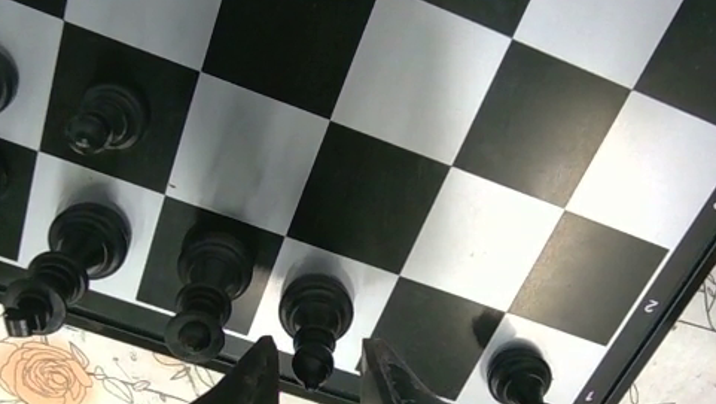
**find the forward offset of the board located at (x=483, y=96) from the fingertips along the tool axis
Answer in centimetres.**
The board located at (x=483, y=96) is 4.5 centimetres ahead.

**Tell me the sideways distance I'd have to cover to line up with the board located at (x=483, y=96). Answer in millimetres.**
Should be 37 millimetres right.

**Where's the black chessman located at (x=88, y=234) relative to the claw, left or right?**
The black chessman located at (x=88, y=234)? left.

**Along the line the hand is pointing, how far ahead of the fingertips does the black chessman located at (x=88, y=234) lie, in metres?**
The black chessman located at (x=88, y=234) is 0.023 metres ahead.

